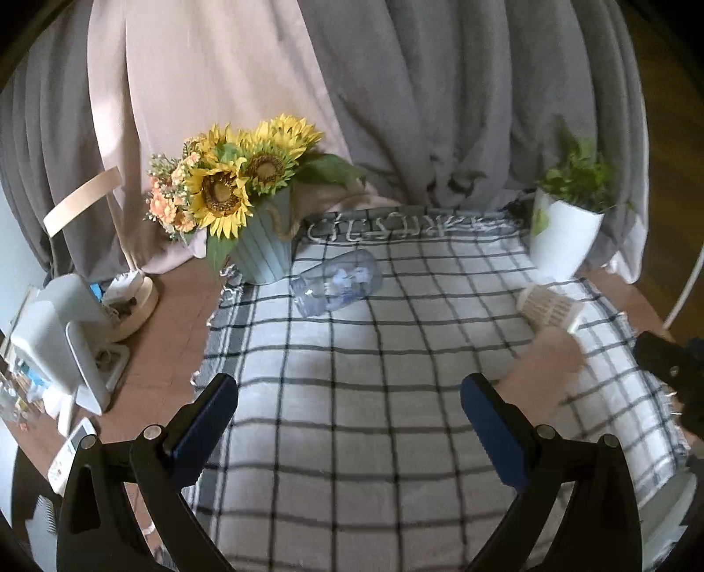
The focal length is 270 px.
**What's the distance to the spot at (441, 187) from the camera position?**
19.4 inches.

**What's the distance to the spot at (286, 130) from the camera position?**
13.1 inches.

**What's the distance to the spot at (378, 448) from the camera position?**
9.5 inches.

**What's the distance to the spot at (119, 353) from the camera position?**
13.6 inches.

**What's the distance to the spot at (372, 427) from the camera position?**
10.2 inches.

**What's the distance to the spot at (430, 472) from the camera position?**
8.4 inches.

